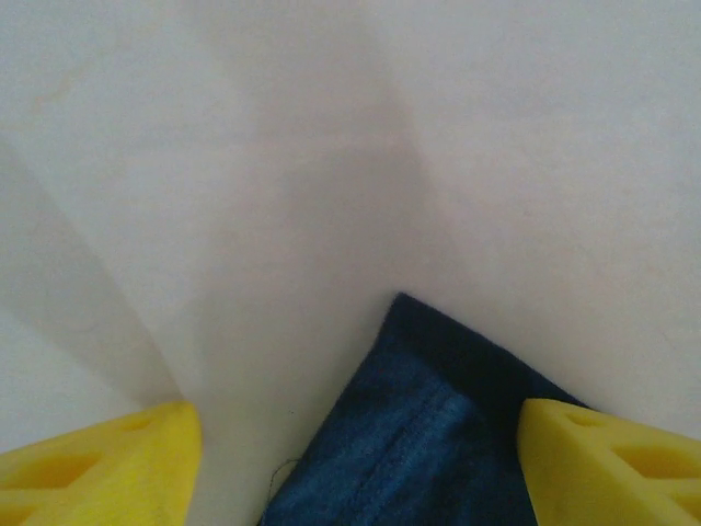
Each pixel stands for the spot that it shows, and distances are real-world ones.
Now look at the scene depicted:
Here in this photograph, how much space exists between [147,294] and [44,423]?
0.125 ft

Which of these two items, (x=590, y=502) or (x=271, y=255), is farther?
(x=271, y=255)

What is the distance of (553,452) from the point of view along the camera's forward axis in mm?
78

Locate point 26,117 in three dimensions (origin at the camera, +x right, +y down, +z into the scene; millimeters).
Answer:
(-64, -28, 84)

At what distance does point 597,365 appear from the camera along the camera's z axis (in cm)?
9.1

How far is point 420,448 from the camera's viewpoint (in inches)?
3.59

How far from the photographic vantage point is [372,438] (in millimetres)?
91

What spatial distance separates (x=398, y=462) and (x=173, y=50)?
9.5cm

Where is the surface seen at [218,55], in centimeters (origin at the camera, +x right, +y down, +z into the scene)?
(-2.6, -4.0, 8.2)

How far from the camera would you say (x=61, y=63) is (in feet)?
0.271

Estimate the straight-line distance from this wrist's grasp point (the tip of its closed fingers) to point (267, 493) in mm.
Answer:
26

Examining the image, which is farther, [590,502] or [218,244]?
[218,244]

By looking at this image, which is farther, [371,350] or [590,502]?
[371,350]

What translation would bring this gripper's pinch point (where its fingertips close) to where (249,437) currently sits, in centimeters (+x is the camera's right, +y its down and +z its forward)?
(-2.4, 0.3, 0.0)

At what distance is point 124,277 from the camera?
8.9 cm

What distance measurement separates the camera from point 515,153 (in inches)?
3.35

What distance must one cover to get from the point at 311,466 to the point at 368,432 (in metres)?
0.015

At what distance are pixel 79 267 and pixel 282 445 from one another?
57 millimetres

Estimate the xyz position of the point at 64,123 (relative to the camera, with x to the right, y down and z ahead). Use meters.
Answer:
(-0.057, -0.027, 0.084)

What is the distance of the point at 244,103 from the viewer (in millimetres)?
84

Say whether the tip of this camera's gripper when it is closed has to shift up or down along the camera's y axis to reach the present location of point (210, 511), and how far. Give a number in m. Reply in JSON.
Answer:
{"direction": "down", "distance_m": 0.021}

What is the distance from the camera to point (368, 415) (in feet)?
0.299

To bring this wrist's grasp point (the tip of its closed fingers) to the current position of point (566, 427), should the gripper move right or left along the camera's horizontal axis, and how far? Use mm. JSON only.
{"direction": "right", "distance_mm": 37}

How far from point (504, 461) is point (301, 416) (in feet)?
0.148
